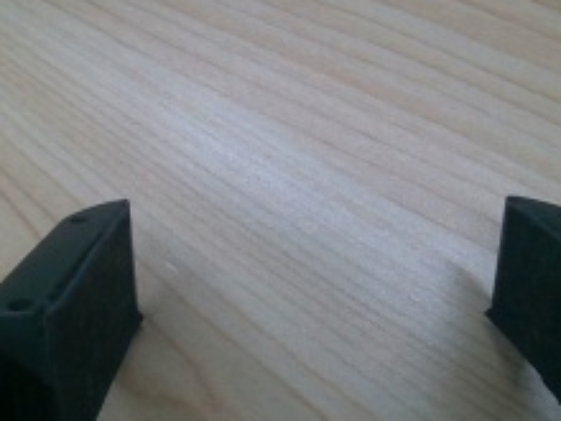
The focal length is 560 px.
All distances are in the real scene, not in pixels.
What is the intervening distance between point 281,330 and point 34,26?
0.338ft

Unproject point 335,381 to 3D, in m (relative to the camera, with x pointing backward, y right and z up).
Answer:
(-0.105, 0.010, -0.032)

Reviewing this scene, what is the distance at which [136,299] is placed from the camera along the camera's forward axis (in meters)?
0.109

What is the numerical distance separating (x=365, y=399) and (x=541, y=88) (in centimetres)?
8.7

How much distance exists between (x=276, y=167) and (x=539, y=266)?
6.1 centimetres

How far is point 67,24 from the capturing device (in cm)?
14.4

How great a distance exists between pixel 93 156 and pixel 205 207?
0.097 feet

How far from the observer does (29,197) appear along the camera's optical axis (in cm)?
12.1

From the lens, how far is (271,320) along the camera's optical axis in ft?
0.361

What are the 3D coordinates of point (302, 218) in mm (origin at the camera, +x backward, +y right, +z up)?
(-120, 5, -2)

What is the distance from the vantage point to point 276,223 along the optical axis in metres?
0.119

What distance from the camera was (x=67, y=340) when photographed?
0.066m

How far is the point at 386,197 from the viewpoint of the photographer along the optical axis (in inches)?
4.83

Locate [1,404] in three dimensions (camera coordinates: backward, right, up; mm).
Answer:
(-62, -31, -22)

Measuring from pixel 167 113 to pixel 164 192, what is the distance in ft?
0.070

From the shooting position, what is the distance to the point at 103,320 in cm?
7.8

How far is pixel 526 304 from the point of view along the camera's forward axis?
0.085 metres

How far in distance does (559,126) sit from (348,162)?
0.052 metres
